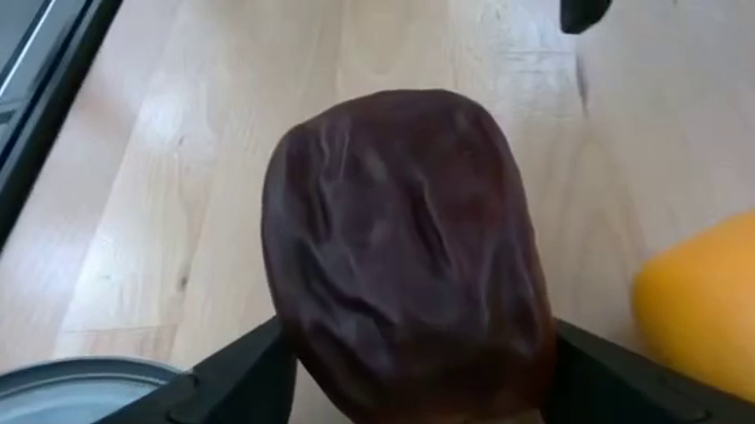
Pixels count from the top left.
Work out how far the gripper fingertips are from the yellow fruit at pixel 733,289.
6.1 cm away.

